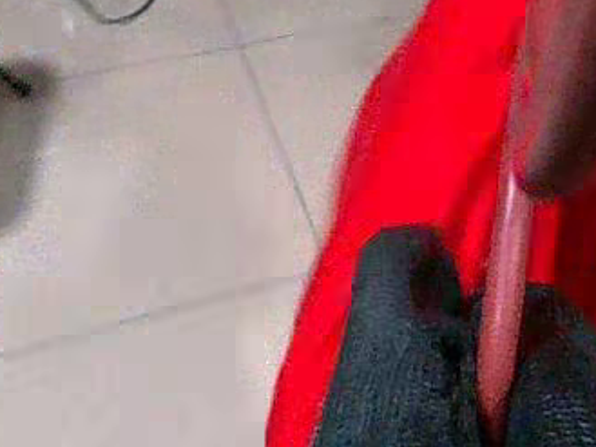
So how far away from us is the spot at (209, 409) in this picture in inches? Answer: The depth is 35.1 inches.
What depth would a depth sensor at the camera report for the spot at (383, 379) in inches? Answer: Looks like 2.5 inches.
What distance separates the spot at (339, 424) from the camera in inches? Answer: Roughly 2.4 inches.
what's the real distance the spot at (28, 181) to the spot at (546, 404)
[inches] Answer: That's roughly 46.0 inches.
